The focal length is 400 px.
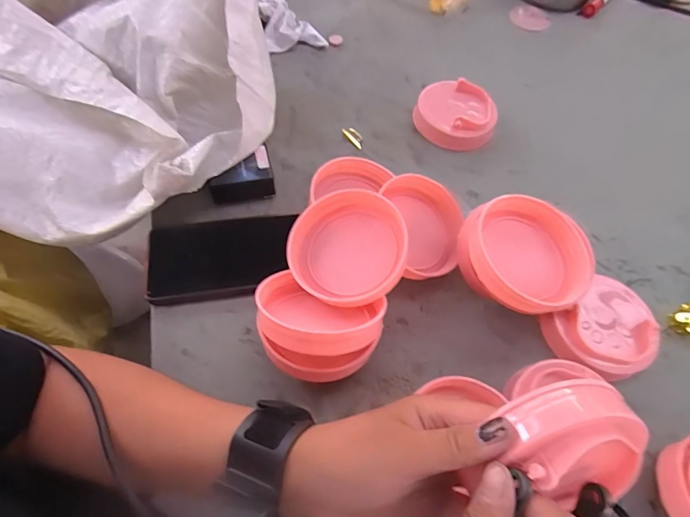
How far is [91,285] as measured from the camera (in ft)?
1.745

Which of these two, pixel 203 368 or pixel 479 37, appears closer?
pixel 203 368

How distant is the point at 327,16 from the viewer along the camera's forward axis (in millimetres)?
597

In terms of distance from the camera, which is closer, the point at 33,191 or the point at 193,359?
the point at 193,359

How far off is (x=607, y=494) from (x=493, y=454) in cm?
8.2

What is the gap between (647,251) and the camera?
408 mm

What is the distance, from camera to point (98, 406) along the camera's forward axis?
0.802ft

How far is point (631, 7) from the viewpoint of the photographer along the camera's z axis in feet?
2.076

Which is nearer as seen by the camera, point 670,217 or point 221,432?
point 221,432

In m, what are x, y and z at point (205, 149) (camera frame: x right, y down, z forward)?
(-0.133, -0.103, 0.390)

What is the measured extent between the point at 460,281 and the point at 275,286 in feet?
0.573

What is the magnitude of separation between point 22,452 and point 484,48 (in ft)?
2.240

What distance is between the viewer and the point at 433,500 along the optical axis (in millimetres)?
217

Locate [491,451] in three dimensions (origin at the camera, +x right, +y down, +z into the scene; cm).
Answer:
(6.8, 9.0, 17.7)

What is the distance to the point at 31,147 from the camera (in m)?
0.400

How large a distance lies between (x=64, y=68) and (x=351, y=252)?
36.5 centimetres

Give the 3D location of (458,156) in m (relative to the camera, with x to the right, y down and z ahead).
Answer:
(0.130, -0.115, 0.456)

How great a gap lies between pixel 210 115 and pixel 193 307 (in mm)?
240

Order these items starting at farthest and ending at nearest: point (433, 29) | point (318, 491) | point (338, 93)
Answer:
1. point (433, 29)
2. point (338, 93)
3. point (318, 491)

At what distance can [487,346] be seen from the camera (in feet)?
1.156

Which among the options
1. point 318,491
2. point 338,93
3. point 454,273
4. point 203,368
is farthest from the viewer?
point 338,93

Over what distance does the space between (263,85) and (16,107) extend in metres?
0.257

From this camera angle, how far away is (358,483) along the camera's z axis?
0.186 metres
